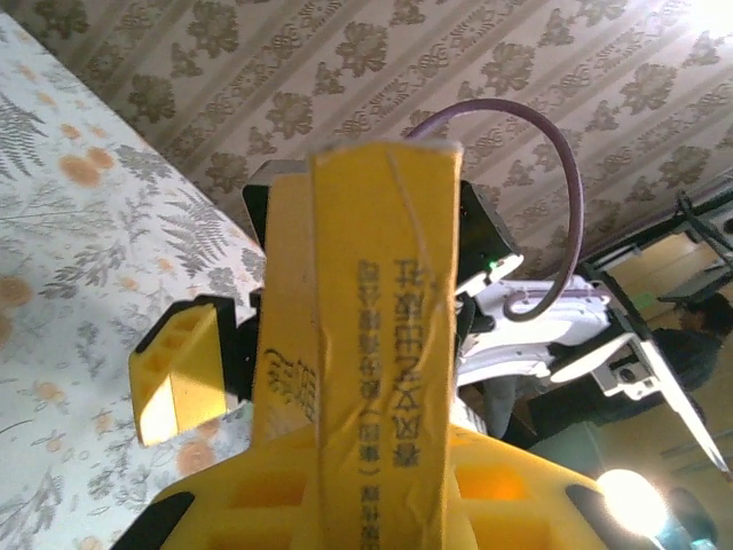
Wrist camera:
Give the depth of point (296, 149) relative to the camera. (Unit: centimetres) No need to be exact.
From the viewpoint of this photo, point (296, 149) is 66 centimetres away.
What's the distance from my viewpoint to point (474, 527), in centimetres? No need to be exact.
Along the camera's viewing axis, point (474, 527) is 6 centimetres out.
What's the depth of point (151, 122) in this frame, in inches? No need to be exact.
From where the picture was taken, point (151, 122) is about 25 inches away.
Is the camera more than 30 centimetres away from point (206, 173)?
yes
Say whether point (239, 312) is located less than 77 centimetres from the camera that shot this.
yes
